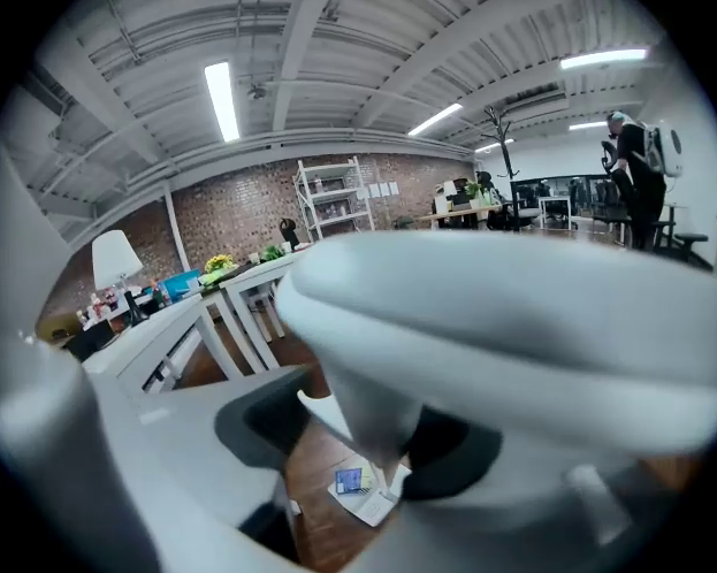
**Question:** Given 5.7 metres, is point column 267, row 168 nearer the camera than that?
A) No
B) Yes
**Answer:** B

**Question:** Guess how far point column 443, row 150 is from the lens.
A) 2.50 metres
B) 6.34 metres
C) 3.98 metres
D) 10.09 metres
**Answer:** C

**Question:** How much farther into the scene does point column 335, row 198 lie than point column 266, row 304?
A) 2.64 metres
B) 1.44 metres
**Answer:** B

